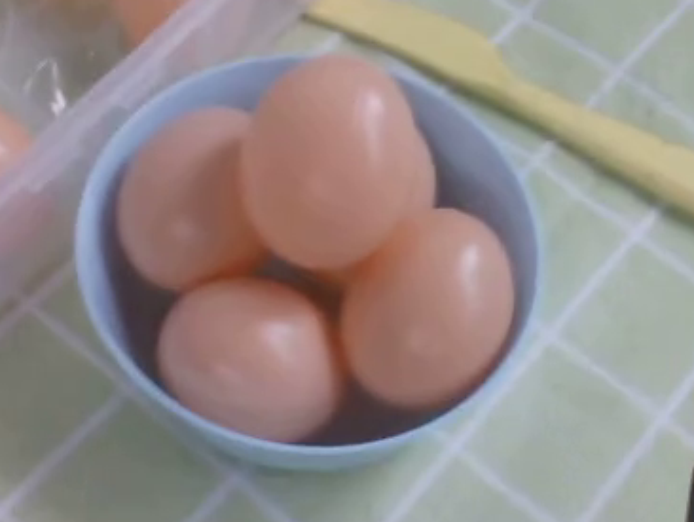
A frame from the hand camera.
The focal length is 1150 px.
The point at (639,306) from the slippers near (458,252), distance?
The camera can't see the slippers from here.
At which pixel can you see the blue bowl, and how far away, in centimetres?
(107,278), 30.5 centimetres
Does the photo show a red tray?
no
